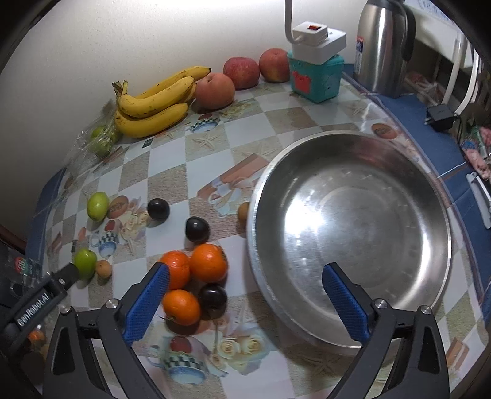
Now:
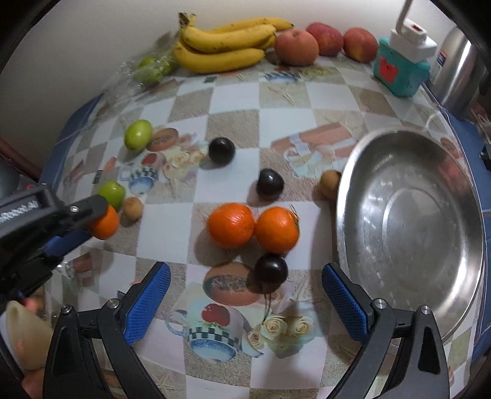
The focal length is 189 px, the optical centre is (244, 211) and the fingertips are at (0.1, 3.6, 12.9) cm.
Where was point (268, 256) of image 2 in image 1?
[206, 287]
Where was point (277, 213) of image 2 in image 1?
[203, 248]
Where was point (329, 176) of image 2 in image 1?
[242, 208]
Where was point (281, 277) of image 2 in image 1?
[221, 303]
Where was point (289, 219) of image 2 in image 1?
[215, 252]
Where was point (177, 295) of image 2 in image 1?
[149, 334]
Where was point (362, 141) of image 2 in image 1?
[270, 164]
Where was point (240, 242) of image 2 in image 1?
[182, 281]
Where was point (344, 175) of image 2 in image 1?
[252, 202]
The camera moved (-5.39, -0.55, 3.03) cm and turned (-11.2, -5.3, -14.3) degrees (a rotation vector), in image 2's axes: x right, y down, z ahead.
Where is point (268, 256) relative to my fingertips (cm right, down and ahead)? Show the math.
Same point in image 1: (206, 287)
Lens distortion: too large to triangulate
Estimated depth ≈ 14.2 cm
Right of the camera ≈ 1.9 cm
Down from the camera ≈ 3.5 cm
From the fingertips = (right, down, depth) - fingertips = (1.9, 3.5, 14.2) - (0.1, 3.6, 12.9) = (1.8, -0.1, 1.3) cm
Would closing now pinch that exact spot? maybe
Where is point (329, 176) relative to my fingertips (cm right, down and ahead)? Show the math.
Same point in image 1: (242, 208)
Lens distortion: too large to triangulate
Estimated depth ≈ 14.9 cm
Right of the camera ≈ 7.3 cm
Down from the camera ≈ -3.0 cm
From the fingertips = (right, down, depth) - fingertips = (7.3, -3.0, 14.9) - (0.1, 3.6, 12.9) = (7.2, -6.6, 2.0) cm
Would closing now pinch that exact spot? no
